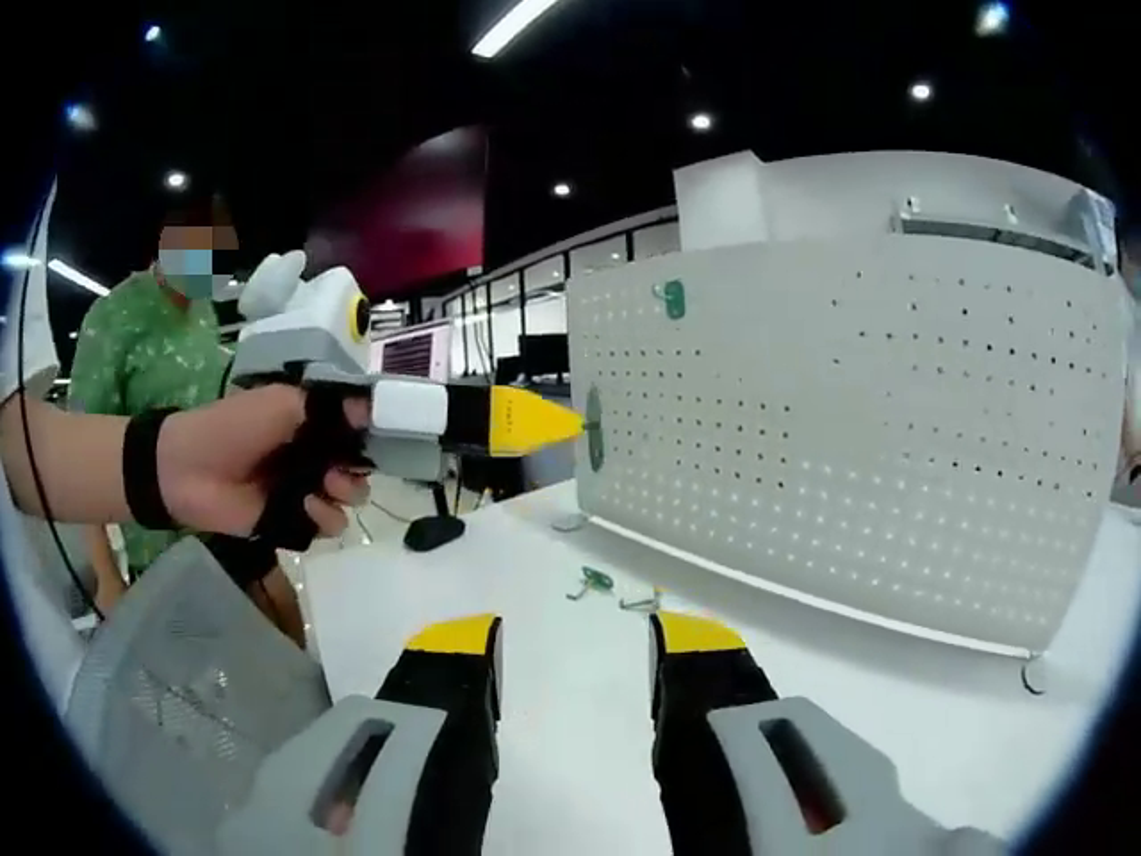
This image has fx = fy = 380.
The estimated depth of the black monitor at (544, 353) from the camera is 2.985 m.
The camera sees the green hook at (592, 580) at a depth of 0.415 m.
